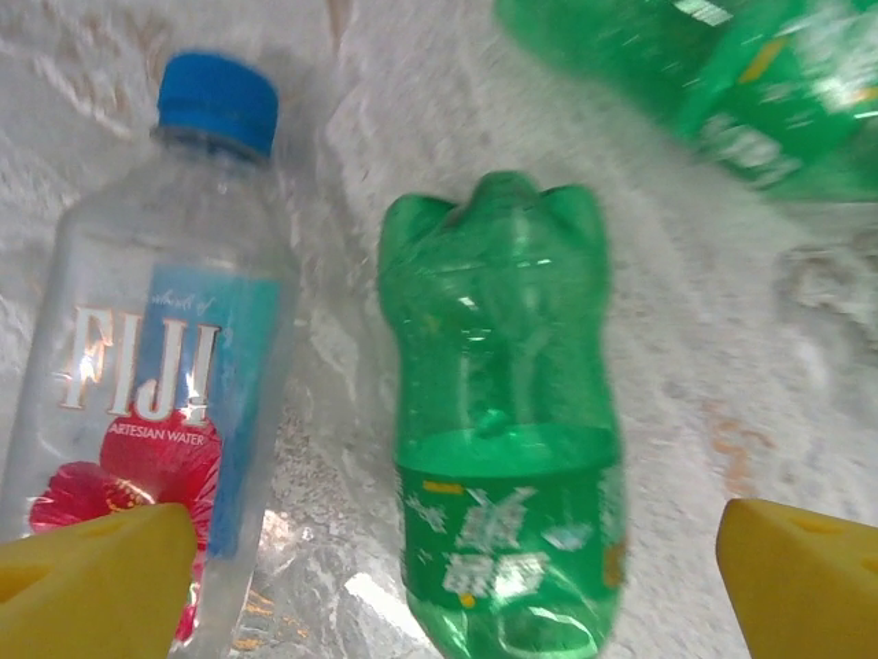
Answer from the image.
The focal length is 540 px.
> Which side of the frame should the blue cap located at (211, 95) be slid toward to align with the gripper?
Right.
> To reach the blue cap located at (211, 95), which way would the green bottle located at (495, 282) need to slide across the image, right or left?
Left.
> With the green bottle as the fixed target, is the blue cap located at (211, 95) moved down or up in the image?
Down.
